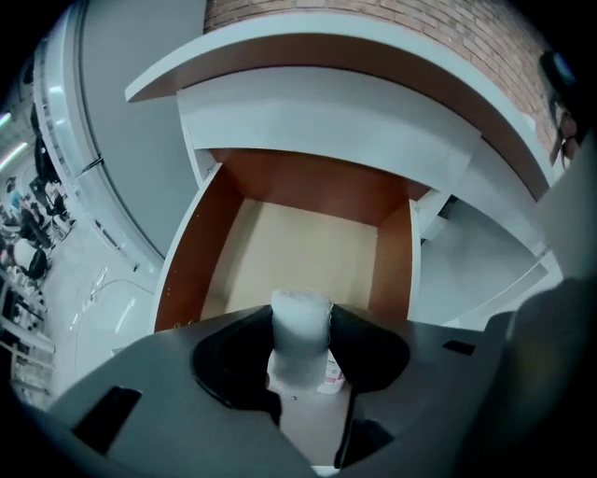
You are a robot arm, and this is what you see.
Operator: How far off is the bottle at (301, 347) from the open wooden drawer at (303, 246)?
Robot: 6.1 inches
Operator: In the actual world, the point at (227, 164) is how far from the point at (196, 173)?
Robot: 1.8 inches
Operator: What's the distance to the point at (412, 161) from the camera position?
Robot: 3.7 inches
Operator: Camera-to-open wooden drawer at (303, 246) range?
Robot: 8.7 inches
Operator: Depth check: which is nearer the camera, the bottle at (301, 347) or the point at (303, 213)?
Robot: the bottle at (301, 347)
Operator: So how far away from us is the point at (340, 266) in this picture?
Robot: 8.2 inches
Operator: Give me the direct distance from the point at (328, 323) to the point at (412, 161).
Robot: 5.8 inches
